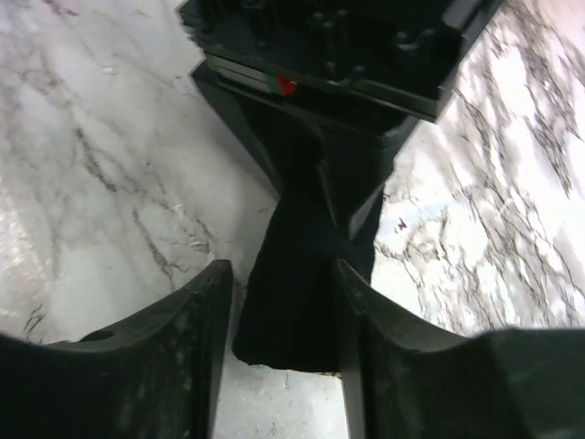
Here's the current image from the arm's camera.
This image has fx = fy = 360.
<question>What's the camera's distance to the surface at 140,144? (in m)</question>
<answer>~0.160 m</answer>
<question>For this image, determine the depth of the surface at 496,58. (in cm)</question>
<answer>~26.6 cm</answer>
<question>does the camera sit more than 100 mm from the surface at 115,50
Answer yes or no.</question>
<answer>Yes</answer>
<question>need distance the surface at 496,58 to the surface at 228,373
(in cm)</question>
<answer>~28.3 cm</answer>
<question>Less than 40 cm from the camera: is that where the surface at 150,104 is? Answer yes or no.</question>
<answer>Yes</answer>
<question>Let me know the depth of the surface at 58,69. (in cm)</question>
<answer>~15.0 cm</answer>
